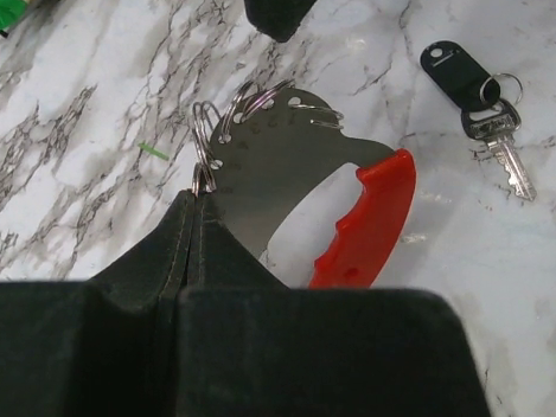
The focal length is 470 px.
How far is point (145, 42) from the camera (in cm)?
35.0
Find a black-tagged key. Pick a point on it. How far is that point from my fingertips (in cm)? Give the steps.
Where the fingertips would meet: pixel (197, 202), depth ≈ 14.9 cm
Black-tagged key: pixel (449, 66), depth ≈ 24.4 cm
Ahead = object depth - fingertip depth = 24.4 - 14.9 = 9.5 cm
Right of the fingertips ≈ 12.9 cm
Down from the fingertips ≈ -6.0 cm
Straight-line distance = √(ahead² + right² + down²) = √(9.5² + 12.9² + (-6.0)²) = 17.1 cm
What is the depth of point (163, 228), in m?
0.111
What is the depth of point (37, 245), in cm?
31.5
